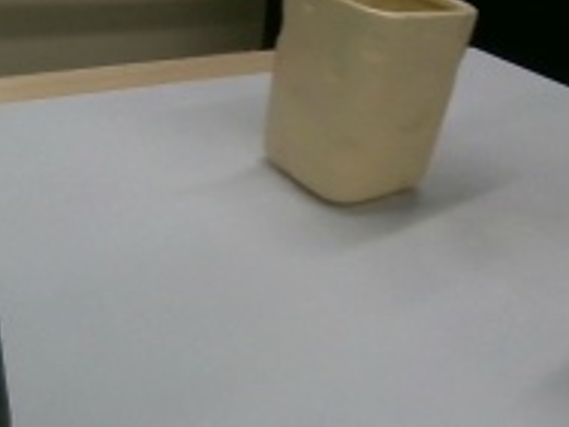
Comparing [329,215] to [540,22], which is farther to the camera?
[540,22]

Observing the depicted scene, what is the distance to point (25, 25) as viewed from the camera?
1.50 m

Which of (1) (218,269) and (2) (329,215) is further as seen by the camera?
(2) (329,215)

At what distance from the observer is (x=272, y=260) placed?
12.60 inches

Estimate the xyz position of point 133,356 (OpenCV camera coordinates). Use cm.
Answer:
(-5.8, 5.5, 24.6)

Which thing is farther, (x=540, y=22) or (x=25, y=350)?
(x=540, y=22)

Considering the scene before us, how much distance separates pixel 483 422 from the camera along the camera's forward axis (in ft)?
0.81

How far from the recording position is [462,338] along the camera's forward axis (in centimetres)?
29.1

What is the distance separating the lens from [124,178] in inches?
14.33

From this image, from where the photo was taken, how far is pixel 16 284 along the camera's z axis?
272 millimetres

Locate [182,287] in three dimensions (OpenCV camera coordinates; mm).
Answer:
(-46, 33, 290)

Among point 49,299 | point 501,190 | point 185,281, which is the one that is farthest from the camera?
point 501,190

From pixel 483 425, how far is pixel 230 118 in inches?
11.05

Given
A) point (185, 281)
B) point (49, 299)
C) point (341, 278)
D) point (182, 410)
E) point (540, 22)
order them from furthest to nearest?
point (540, 22)
point (341, 278)
point (185, 281)
point (49, 299)
point (182, 410)

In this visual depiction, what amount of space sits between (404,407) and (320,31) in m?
0.19

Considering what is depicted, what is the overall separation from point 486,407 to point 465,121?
12.48 inches

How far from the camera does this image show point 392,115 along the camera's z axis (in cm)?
34.8

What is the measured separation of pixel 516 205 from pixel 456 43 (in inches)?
4.63

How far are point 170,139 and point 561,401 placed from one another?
10.54 inches

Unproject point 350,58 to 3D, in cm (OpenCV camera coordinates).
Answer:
(3.2, -7.5, 33.1)

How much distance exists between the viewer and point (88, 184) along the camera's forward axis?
35.1 cm

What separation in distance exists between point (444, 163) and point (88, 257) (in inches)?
10.15

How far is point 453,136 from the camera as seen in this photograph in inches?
19.67
